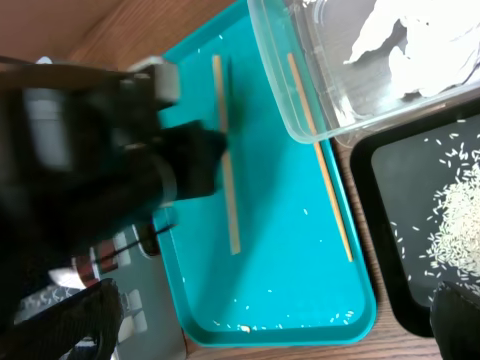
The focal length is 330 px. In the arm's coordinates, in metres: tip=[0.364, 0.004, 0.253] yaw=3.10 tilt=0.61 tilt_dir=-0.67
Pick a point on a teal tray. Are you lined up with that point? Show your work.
Teal tray: pixel (288, 288)
Where the gripper would land if it went straight down: (405, 195)
Gap right in the picture ≈ -0.129 m
Gap up in the picture ≈ -0.124 m
Picture right, in the arm's axes = (cos(yaw), sin(yaw)) = (cos(3.10), sin(3.10)) = (-0.999, 0.042)
Picture up, in the arm's axes = (-sin(yaw), cos(yaw)) = (-0.042, -0.999)
Move = gap right × picture right + gap up × picture up = -0.129 × (-0.999, 0.042) + (-0.124) × (-0.042, -0.999) = (0.134, 0.118) m
Target = tip + move = (0.364, 0.004) + (0.134, 0.118) = (0.498, 0.122) m
Length of the move = √(0.134² + 0.118²) = 0.179 m
Lined up (within 0.02 m)? 0.179 ≥ 0.02, so no
